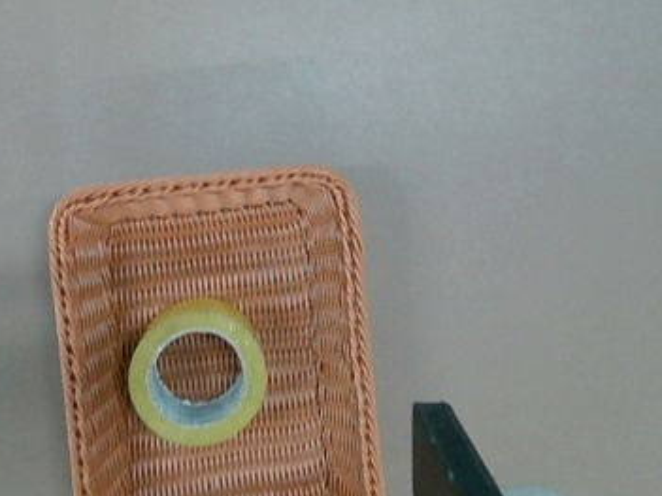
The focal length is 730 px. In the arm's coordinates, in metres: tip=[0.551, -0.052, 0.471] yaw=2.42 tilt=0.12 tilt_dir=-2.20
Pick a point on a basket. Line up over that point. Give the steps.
Basket: pixel (208, 185)
Going straight down, the gripper lands at: (235, 222)
Gap right in the image ≈ -0.021 m
Gap up in the image ≈ 0.034 m
Image right, in the arm's axes = (cos(yaw), sin(yaw)) = (cos(2.42), sin(2.42)) = (-0.751, 0.661)
Image up, in the arm's axes = (-sin(yaw), cos(yaw)) = (-0.661, -0.751)
Move = gap right × image right + gap up × image up = -0.021 × (-0.751, 0.661) + 0.034 × (-0.661, -0.751) = (-0.007, -0.039) m
Target = tip + move = (0.551, -0.052) + (-0.007, -0.039) = (0.544, -0.091) m
Length of the move = √((-0.007)² + (-0.039)²) = 0.040 m
Lined up before the move (within 0.02 m)? 0.040 ≥ 0.02, so no
